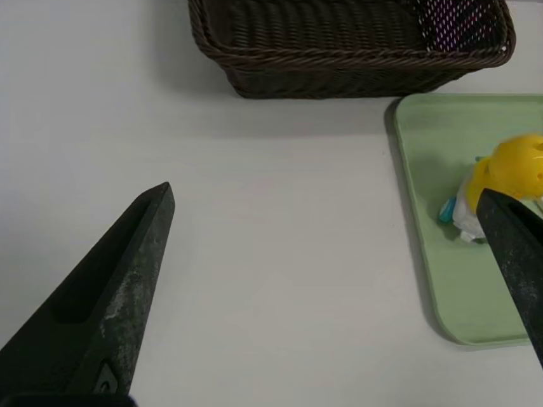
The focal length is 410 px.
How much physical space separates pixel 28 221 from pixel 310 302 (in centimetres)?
26.5

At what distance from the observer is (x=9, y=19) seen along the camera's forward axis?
0.47 metres

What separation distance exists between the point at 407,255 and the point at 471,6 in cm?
26.6

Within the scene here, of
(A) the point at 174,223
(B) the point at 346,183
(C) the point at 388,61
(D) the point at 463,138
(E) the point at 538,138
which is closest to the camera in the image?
(E) the point at 538,138

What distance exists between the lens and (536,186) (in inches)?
11.82

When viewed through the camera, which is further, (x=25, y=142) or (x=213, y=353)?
(x=25, y=142)

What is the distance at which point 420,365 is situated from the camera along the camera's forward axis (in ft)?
1.13

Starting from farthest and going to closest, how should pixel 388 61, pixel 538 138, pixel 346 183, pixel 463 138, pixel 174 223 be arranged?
pixel 463 138 → pixel 346 183 → pixel 174 223 → pixel 388 61 → pixel 538 138

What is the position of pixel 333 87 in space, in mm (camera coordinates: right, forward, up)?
(64, 420, 118)

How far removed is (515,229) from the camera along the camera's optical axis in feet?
0.33

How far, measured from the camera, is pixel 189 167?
409mm

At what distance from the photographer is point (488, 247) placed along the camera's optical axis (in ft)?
1.27

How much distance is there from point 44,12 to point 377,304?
48.4cm

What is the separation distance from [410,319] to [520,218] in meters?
0.28

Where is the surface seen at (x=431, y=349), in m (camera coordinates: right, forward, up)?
(0.141, 0.349, -0.128)

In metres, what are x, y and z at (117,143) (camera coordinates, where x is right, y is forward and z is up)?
(-0.153, 0.417, 0.060)

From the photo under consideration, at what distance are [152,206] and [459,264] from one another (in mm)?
347

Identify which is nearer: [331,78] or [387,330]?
[387,330]

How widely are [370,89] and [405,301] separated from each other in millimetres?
221

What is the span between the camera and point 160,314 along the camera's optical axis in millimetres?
352

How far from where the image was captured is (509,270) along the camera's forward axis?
104 mm

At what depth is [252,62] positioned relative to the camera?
0.34 metres

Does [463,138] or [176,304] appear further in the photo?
[463,138]
